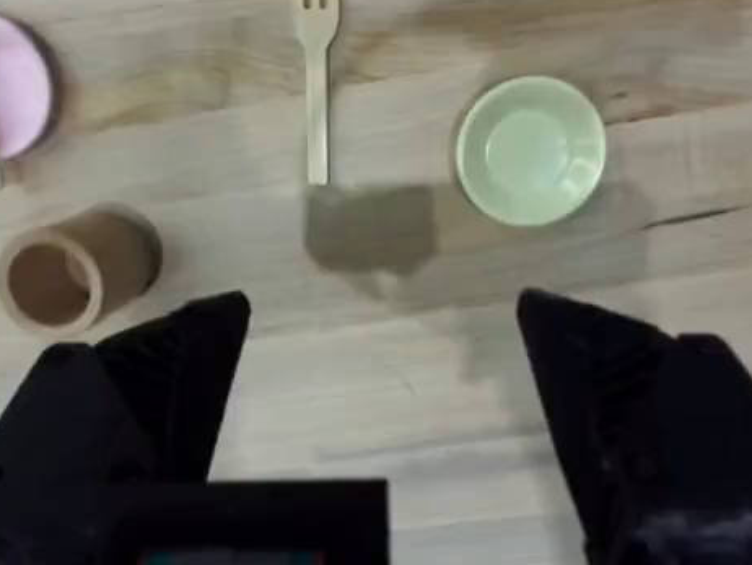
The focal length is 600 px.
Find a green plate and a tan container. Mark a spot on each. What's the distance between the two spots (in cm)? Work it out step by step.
Green plate: at (531, 135), depth ≈ 32.2 cm
Tan container: at (90, 249), depth ≈ 30.3 cm
Gap across the image ≈ 23.8 cm
Depth gap = 32.2 - 30.3 = 1.9 cm
Straight-line distance = √(gap across the image² + depth gap²) = √(23.8² + 1.9²) = 23.9 cm
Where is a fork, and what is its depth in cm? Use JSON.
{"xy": [318, 4], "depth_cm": 31.5}
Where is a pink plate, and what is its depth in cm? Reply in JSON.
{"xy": [7, 62], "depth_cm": 32.8}
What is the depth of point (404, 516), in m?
0.392
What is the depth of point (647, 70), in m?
0.317
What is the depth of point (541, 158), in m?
0.324
